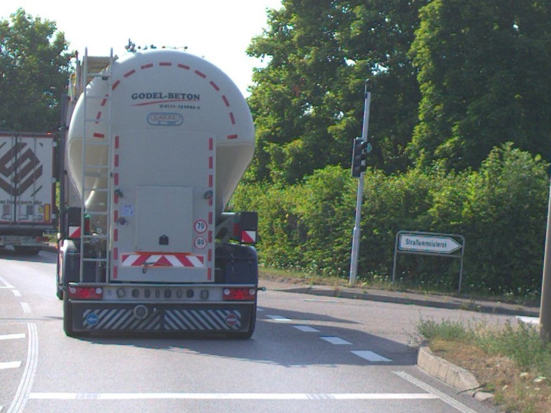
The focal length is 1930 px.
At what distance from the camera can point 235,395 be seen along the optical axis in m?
17.1

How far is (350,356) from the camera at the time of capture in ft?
73.0

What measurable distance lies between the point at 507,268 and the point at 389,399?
2631cm

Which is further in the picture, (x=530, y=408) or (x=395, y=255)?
(x=395, y=255)

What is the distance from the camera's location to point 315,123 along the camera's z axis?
55.6 m

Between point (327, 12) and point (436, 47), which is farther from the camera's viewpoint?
point (327, 12)

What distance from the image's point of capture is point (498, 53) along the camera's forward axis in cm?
4753

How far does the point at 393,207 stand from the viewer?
4492 cm

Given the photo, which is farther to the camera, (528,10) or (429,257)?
(528,10)

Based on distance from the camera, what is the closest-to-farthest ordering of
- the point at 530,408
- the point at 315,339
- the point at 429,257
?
the point at 530,408, the point at 315,339, the point at 429,257

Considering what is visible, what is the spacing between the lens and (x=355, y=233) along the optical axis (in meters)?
46.0

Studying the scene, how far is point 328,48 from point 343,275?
1216cm

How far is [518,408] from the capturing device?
15852 millimetres

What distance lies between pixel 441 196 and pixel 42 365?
25749 mm

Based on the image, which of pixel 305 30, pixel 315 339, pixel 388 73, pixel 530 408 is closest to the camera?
pixel 530 408

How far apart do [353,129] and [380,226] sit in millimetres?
7360

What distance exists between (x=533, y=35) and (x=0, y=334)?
25947 mm

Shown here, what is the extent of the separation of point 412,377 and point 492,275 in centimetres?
2390

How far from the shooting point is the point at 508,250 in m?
42.9

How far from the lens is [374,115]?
5200cm

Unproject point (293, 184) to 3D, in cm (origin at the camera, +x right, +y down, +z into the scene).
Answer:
(48, -58, 5164)

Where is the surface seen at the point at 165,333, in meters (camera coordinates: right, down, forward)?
(-1.44, 1.67, 25.41)

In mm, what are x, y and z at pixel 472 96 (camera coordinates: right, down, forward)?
(4883, -2697, 47921)
